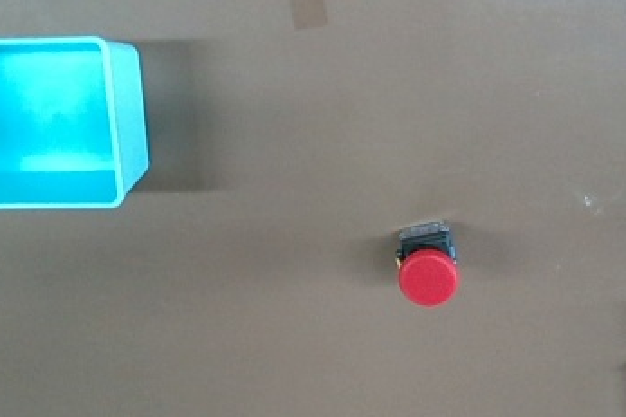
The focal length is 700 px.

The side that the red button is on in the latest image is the right.
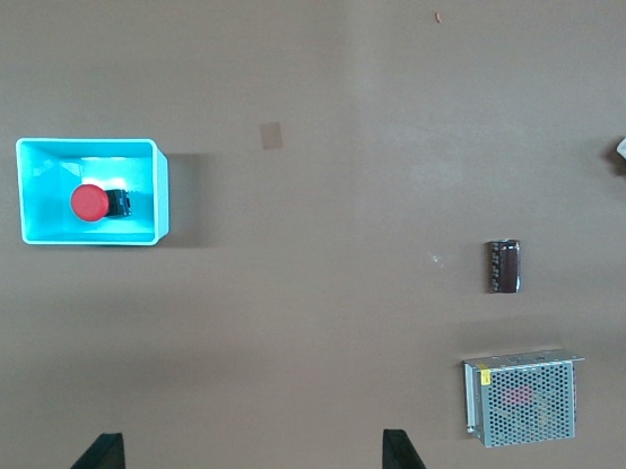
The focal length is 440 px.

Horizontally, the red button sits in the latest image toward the left.
